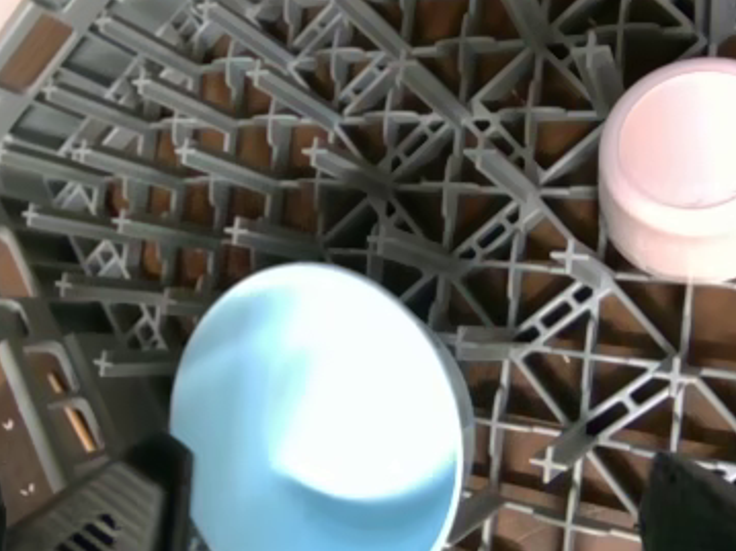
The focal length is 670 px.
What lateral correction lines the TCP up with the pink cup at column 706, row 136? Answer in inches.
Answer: Compared with the fingertips, the pink cup at column 706, row 136 sits off to the side by 4.5 in right.
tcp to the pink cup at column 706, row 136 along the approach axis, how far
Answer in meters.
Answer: The pink cup at column 706, row 136 lies ahead of the gripper tips, along the gripper axis, by 0.129 m.
